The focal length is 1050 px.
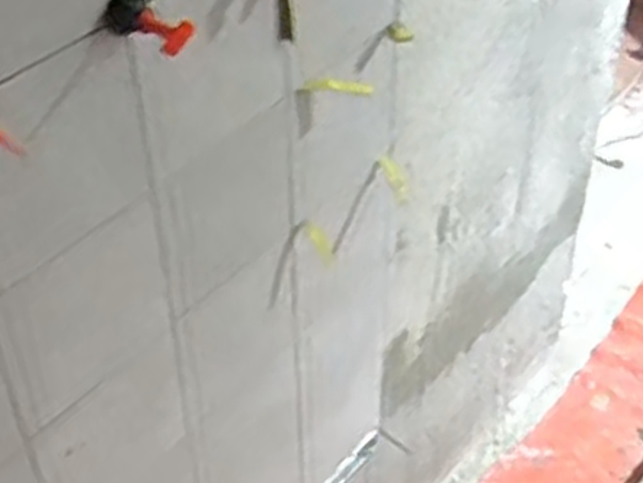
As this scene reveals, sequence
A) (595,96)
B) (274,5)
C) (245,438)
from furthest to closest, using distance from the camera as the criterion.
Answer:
1. (595,96)
2. (245,438)
3. (274,5)

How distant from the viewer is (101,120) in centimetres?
70.1

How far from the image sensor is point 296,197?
952 mm

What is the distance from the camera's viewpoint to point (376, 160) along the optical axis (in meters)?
1.030

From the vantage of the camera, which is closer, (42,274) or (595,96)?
(42,274)

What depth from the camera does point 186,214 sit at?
831 millimetres

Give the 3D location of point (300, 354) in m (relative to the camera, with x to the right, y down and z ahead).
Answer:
(-0.022, 0.118, 1.112)

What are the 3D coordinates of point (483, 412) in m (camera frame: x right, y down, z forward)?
(0.270, 0.283, 1.769)

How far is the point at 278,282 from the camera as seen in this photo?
1.008 m

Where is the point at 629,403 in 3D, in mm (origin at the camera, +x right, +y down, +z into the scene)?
(545, 286, 1884)

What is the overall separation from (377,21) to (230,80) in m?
0.173

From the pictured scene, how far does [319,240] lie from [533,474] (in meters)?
0.954

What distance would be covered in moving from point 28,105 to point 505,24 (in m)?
0.691

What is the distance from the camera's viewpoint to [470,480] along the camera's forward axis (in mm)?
1758

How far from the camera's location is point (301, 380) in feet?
3.740

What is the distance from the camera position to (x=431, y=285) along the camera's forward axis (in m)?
1.357

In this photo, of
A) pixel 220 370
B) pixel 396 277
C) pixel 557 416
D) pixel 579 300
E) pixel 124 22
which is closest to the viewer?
pixel 124 22

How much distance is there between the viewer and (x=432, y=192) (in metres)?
1.233

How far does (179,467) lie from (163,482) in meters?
0.023

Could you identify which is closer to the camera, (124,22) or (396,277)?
(124,22)

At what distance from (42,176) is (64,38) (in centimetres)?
9.1

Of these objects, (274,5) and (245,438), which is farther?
(245,438)

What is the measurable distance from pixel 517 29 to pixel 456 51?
0.135 m
